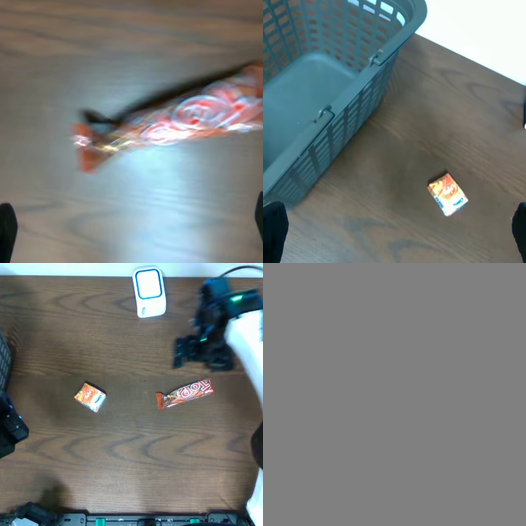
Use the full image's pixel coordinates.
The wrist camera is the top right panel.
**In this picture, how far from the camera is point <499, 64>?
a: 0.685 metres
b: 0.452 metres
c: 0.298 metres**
a: 0.685 metres

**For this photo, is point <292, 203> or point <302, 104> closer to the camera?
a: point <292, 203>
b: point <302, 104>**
a: point <292, 203>

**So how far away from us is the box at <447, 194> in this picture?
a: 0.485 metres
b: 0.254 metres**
a: 0.485 metres

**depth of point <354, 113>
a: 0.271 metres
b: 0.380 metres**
b: 0.380 metres

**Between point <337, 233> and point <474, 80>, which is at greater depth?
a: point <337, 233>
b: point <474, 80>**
b: point <474, 80>

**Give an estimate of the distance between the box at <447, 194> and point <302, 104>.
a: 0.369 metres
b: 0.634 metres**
a: 0.369 metres

